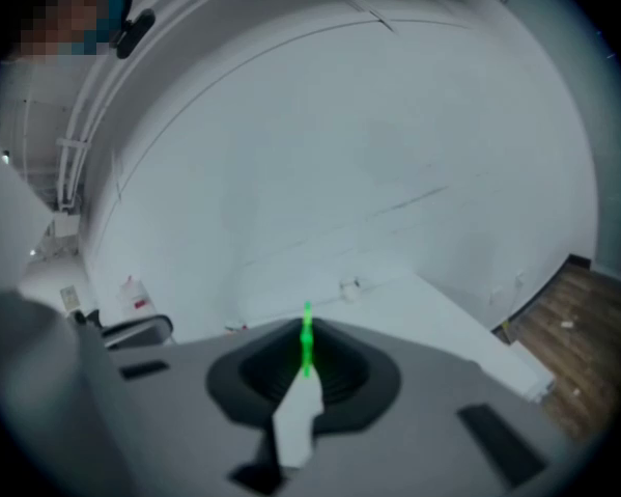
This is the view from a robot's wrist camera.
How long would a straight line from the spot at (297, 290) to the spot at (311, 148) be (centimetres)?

I'd say 62.3 cm.

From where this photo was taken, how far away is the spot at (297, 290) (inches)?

Approximately 28.2 in.

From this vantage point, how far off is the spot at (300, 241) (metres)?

It's about 0.663 m away.

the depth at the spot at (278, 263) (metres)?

That's 0.702 m.

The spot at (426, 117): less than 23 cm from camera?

No.

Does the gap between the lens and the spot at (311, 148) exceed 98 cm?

No.

